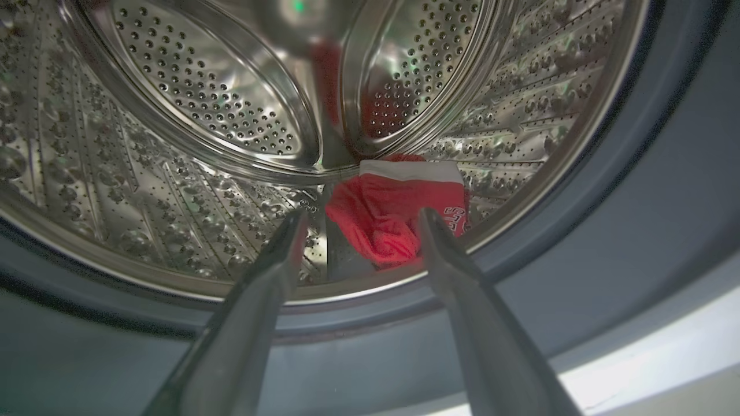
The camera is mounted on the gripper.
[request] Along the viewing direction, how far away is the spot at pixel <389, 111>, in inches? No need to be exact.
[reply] 18 inches
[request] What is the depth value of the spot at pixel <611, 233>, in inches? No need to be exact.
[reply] 5 inches
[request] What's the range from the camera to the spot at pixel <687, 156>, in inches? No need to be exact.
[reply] 4 inches
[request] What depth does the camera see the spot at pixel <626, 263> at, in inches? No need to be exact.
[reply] 5 inches
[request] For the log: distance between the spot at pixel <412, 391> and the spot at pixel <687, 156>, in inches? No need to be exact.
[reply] 7 inches
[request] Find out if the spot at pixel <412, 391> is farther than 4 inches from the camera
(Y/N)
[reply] Y
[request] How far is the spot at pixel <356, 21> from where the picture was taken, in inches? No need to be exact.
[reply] 15 inches
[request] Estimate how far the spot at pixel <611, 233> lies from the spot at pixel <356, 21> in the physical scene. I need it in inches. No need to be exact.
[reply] 14 inches
